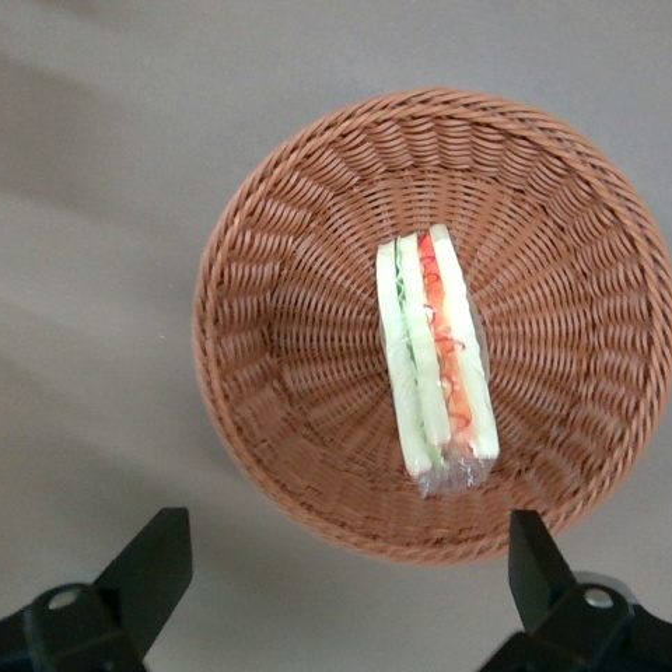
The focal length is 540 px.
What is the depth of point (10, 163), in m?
0.38
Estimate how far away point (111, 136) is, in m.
0.37
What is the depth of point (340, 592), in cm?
42.6
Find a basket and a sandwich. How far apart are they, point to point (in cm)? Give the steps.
Basket: at (573, 280), depth ≈ 35.3 cm
Sandwich: at (431, 352), depth ≈ 28.6 cm
Difference across the image ≈ 10.7 cm
Depth difference = 35.3 − 28.6 = 6.7 cm
Total distance = √(difference across the image² + depth difference²) = √(10.7² + 6.7²) = 12.6 cm
